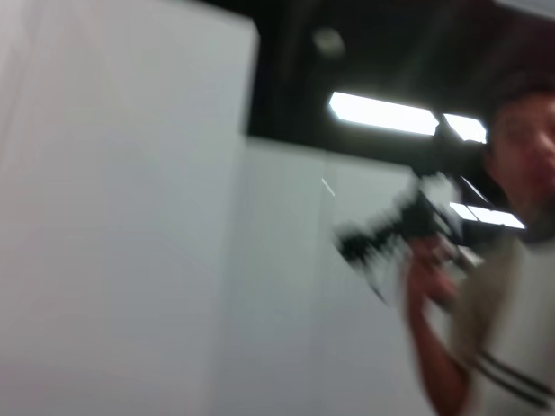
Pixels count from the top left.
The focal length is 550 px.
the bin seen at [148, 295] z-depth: not visible
